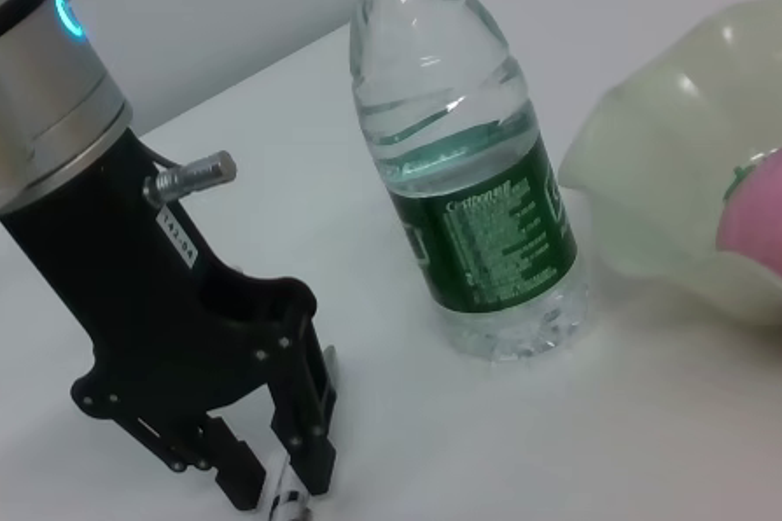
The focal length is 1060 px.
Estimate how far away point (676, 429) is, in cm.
34.9
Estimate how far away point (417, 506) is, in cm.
36.7
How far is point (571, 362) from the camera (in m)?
0.396
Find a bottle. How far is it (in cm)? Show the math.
Position in the image: (467, 172)
Opposite edges: (370, 150), (529, 97)
Apparent size = √((529 − 370)² + (150 − 97)²) = 168 px
Physical size ≈ 5.8 cm
Distance from the camera = focal length × physical size ÷ apparent size = 1060 × 5.8 ÷ 168 = 36.6 cm
